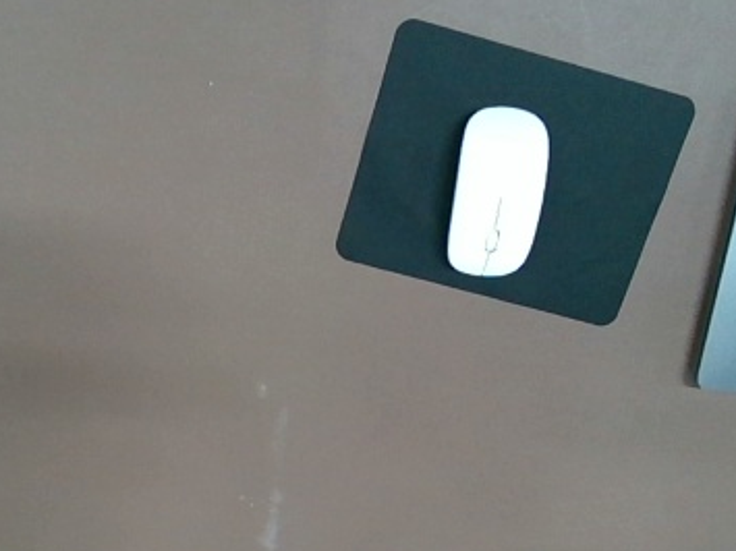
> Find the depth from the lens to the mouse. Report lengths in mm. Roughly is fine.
519 mm
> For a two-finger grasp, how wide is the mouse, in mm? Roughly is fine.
57 mm
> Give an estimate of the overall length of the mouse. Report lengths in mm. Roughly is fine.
110 mm
